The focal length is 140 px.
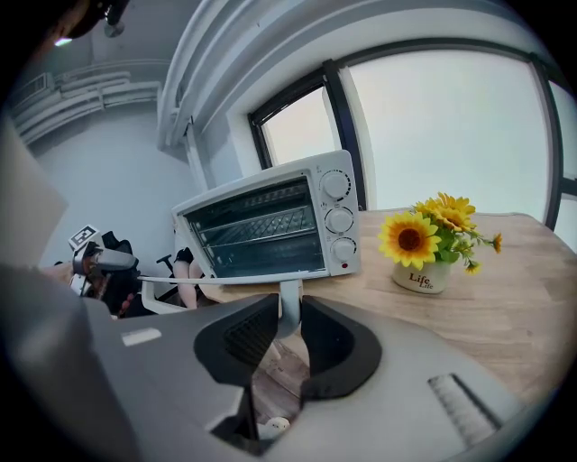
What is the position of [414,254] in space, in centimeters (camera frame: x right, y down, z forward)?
(18.1, 3.8, 16.0)

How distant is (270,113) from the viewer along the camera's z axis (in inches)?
41.02

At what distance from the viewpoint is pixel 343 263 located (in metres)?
0.277

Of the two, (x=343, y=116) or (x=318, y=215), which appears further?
(x=343, y=116)

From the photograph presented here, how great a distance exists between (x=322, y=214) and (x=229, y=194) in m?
0.185

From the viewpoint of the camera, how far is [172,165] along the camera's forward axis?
4.644 ft

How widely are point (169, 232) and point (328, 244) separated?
6.723 feet

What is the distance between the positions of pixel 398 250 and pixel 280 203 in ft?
0.770

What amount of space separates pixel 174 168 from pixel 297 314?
2.276 meters

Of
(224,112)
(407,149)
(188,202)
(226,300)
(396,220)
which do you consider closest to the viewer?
(396,220)

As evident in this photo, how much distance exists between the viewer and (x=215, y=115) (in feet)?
3.588

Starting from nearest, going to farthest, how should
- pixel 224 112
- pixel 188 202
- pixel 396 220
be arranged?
1. pixel 396 220
2. pixel 188 202
3. pixel 224 112

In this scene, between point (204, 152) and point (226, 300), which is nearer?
point (226, 300)

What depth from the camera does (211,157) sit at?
1.448 metres

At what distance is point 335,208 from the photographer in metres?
0.234

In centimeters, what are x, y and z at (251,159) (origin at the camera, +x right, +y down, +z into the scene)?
(-40.5, -68.5, 124.1)

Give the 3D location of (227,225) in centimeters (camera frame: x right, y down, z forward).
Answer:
(-15.4, -0.7, 30.9)

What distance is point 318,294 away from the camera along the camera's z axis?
0.937ft

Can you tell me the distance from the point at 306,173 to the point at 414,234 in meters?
0.204

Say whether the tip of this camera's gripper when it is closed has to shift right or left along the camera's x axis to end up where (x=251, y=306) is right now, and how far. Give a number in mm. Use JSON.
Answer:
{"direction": "left", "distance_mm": 19}

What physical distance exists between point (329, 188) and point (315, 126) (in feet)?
3.450

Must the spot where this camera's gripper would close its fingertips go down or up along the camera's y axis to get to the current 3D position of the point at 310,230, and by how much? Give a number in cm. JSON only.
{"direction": "up", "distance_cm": 4.8}

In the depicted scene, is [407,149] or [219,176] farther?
[219,176]

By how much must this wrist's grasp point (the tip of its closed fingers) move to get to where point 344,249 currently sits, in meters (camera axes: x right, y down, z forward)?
(0.110, -0.011, 0.148)

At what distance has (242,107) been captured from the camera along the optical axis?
982 mm

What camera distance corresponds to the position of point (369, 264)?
32.2cm

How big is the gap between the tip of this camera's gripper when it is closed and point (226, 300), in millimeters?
311
